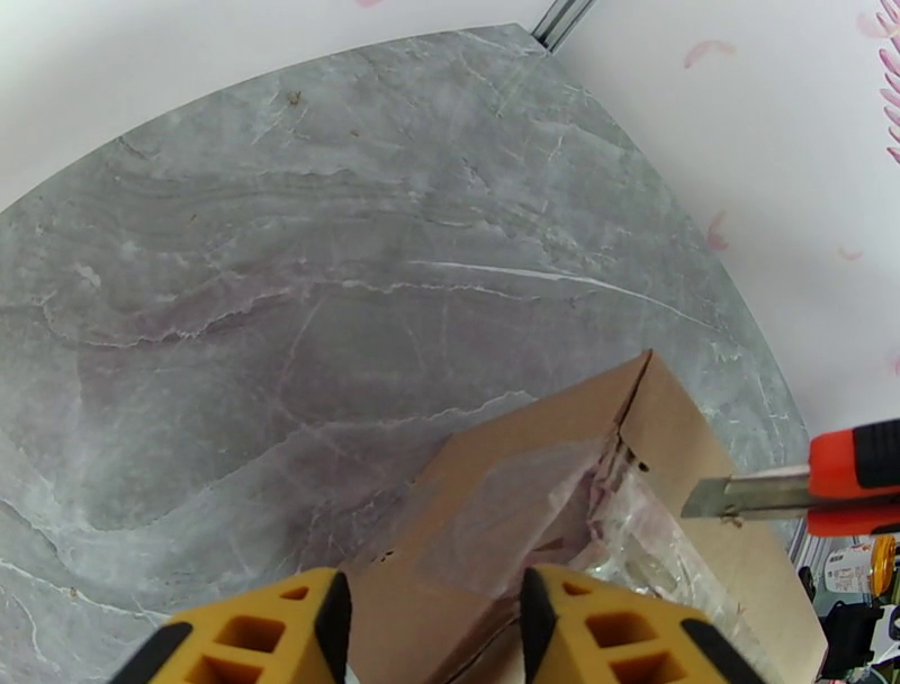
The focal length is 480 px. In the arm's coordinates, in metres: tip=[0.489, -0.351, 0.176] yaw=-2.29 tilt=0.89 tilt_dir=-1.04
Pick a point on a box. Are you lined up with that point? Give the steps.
Box: at (432, 604)
Where the gripper would land, going straight down: (328, 542)
Offset right in the image ≈ 0.007 m
Offset up in the image ≈ -0.010 m
Image right, in the arm's axes = (cos(yaw), sin(yaw)) = (cos(-2.29), sin(-2.29)) = (-0.659, -0.752)
Image up, in the arm's axes = (-sin(yaw), cos(yaw)) = (0.752, -0.659)
Move = offset right × image right + offset up × image up = 0.007 × (-0.659, -0.752) + (-0.010) × (0.752, -0.659) = (-0.012, 0.001) m
Target = tip + move = (0.489, -0.351) + (-0.012, 0.001) = (0.477, -0.350) m
Length of the move = √((-0.012)² + 0.001²) = 0.012 m
Lined up (within 0.02 m)? 0.012 < 0.02, so yes
